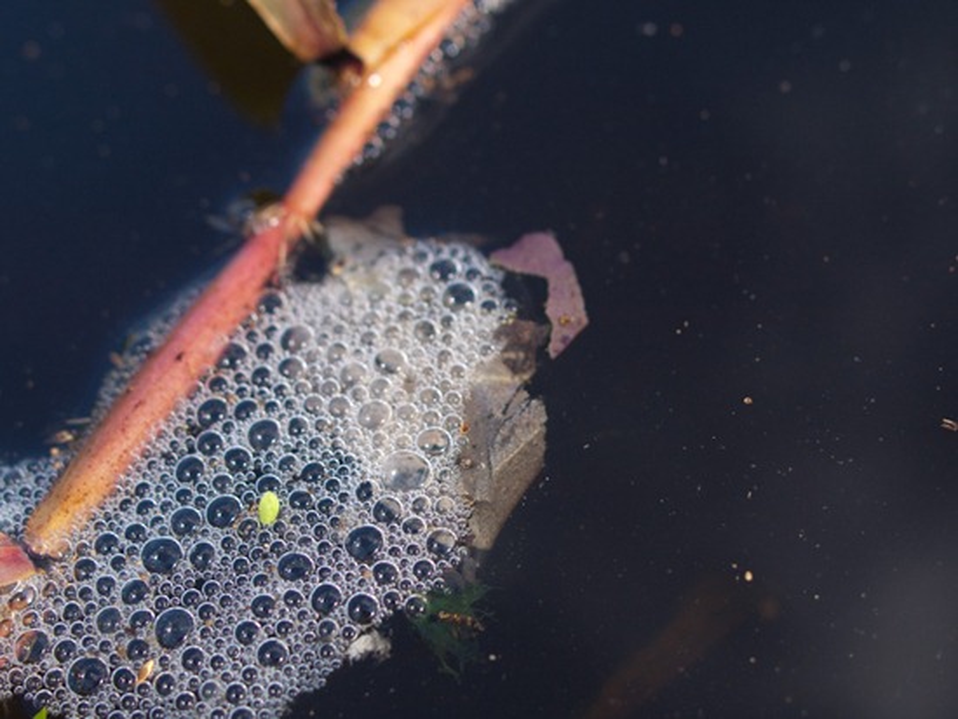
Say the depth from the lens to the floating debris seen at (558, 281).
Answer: ~254 mm
